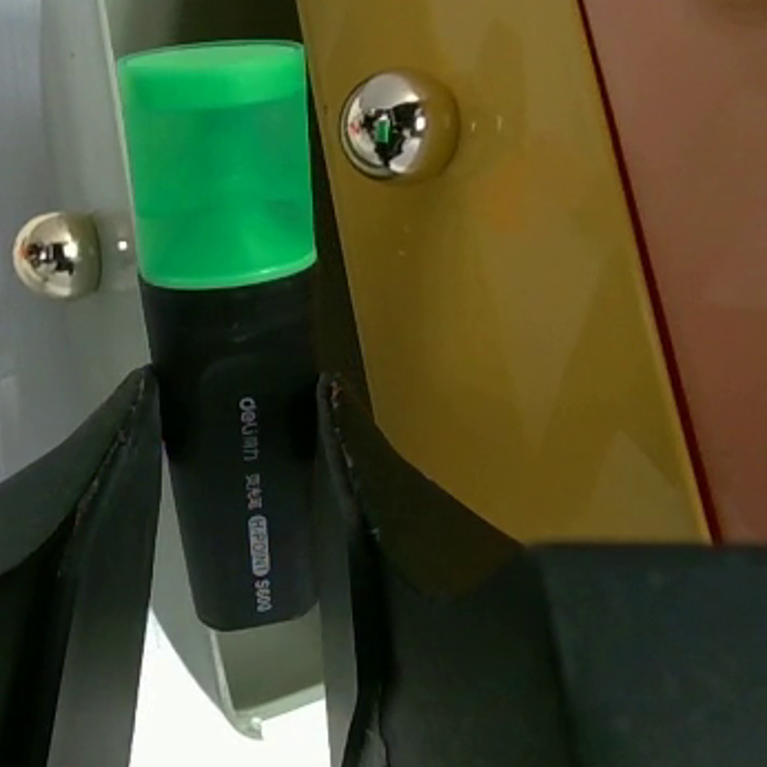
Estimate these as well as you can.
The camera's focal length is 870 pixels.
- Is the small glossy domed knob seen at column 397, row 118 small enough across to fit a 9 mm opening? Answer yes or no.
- No.
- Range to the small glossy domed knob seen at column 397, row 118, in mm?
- Approx. 164 mm.
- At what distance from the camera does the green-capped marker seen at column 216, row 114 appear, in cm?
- Approx. 11.7 cm.
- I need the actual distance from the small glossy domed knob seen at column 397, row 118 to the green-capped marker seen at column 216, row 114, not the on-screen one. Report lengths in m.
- Approx. 0.057 m.
